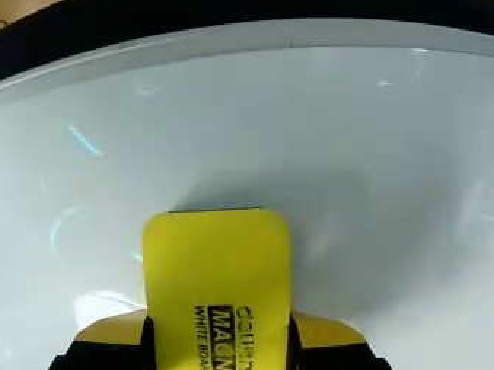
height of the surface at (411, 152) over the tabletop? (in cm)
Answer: 0.0 centimeters.
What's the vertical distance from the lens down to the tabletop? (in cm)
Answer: 12.5 centimeters.
